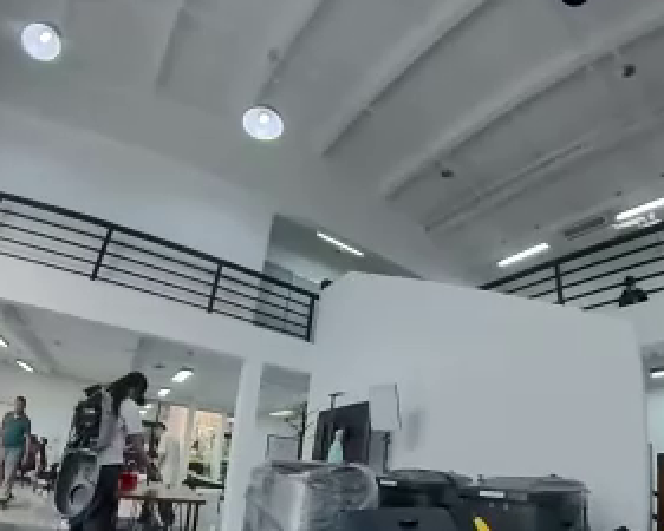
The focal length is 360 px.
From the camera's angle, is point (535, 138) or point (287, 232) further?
point (287, 232)

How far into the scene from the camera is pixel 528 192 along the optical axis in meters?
6.303

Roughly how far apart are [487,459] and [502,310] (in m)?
1.155

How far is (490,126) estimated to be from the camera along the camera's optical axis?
5.532 metres

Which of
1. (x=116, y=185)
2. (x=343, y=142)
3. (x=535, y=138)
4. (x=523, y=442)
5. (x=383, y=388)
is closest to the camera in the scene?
(x=523, y=442)

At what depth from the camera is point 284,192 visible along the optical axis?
6054 mm

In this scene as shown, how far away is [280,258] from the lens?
24.484 feet

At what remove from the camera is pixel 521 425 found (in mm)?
2038

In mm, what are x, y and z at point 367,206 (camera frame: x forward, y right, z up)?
(6940, 653, 1118)

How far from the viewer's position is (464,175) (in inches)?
253.33

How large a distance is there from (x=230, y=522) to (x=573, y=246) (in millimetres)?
7637

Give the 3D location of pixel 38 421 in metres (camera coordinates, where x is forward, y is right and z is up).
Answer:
(5.334, -5.689, -2.499)

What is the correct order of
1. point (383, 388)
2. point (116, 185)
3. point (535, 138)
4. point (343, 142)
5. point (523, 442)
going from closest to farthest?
point (523, 442)
point (383, 388)
point (116, 185)
point (535, 138)
point (343, 142)

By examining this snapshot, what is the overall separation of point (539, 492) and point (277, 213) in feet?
17.703

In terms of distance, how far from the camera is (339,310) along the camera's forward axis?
4738 millimetres

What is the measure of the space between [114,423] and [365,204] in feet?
18.803

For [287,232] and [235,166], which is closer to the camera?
[235,166]

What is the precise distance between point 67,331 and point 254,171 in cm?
364.3

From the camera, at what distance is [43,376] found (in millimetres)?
5733

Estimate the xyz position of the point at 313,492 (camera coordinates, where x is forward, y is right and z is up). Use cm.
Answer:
(130.7, -9.5, -95.4)

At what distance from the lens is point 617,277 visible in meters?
3.849

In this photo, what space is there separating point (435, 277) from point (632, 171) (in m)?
4.189

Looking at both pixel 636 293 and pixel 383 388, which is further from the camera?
pixel 636 293
